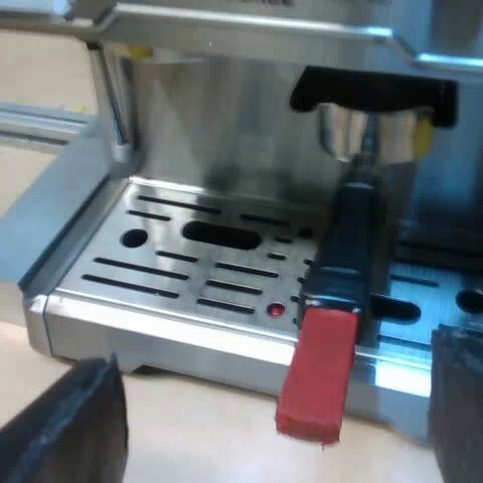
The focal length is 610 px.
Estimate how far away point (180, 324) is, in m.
0.360
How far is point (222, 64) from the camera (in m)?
0.362
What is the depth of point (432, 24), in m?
0.205
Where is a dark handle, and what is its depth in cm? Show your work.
Pixel: (352, 90)
Opposite edges: (295, 87), (456, 105)
Size in the image = √((456 − 295)² + (105 − 87)²) = 162 px
Real size ≈ 7.4 cm
Depth = focal length × real size ÷ size in the image = 610 × 7.4 ÷ 162 = 27.9 cm
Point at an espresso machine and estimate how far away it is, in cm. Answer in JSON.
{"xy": [160, 249], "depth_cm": 40.5}
